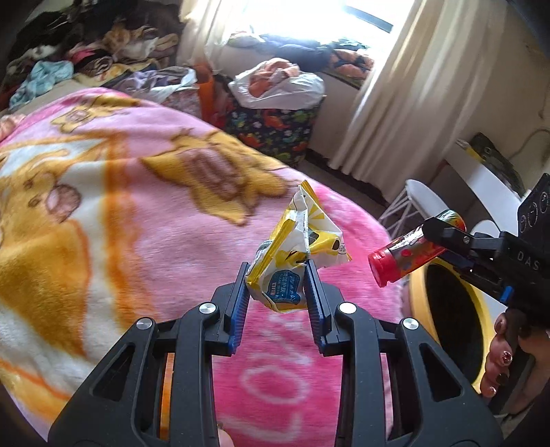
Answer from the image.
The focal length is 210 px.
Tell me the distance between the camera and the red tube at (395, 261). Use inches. I'd estimate 5.9 inches.
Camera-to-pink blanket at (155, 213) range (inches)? Roughly 7.3 inches.
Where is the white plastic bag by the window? It is on top of a dark, colourfully patterned container next to the bed.
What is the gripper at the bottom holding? A crumpled yellow and white wrapper
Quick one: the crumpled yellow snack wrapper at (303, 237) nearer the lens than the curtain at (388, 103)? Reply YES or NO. YES
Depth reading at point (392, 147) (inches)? Its depth is about 44.7 inches.
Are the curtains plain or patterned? Plain
